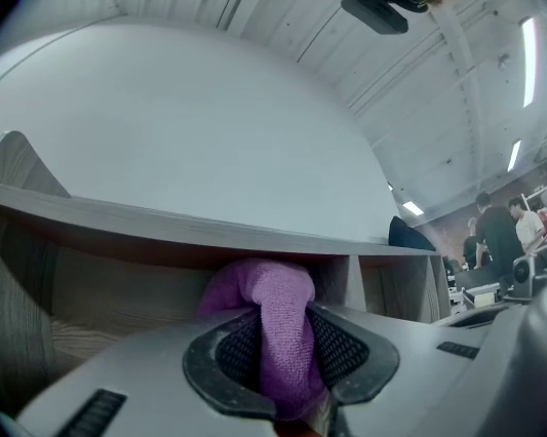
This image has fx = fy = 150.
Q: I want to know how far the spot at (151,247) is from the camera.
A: Depth: 7.7 centimeters.
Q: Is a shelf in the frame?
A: Yes
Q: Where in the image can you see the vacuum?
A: There isn't a vacuum in this view.
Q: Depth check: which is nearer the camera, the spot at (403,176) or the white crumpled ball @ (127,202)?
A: I can't tell, because I don't see any white crumpled ball.
